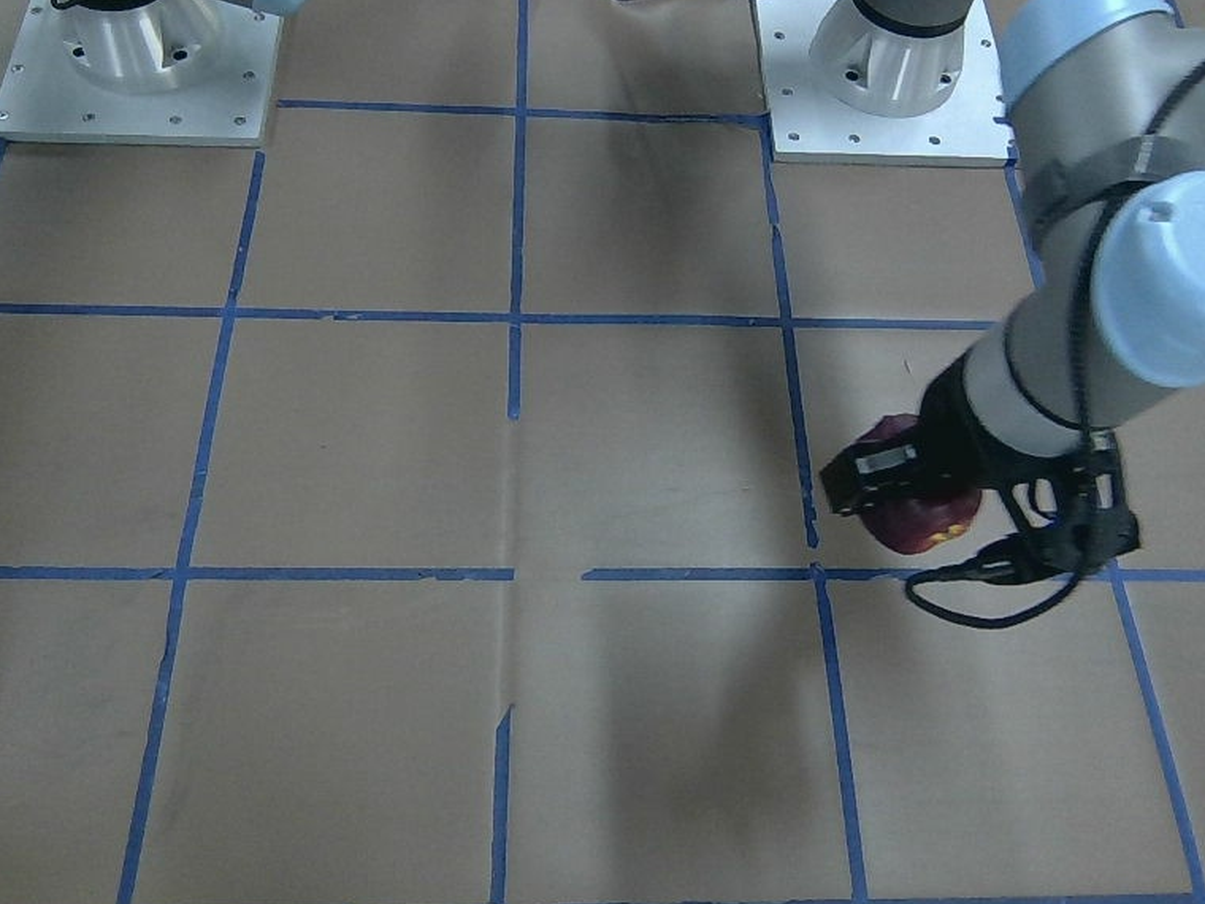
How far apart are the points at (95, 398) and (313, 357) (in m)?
0.177
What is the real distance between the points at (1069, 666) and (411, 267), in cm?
63.6
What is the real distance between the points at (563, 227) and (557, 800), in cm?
50.7
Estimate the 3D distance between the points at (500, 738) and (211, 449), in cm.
33.3
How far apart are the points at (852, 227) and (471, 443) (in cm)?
41.7
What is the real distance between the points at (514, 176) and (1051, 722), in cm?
65.4
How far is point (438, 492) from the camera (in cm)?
88.5
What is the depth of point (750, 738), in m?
0.797
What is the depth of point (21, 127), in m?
1.041
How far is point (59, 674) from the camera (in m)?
0.799
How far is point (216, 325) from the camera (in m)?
0.951
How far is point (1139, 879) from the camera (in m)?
0.764
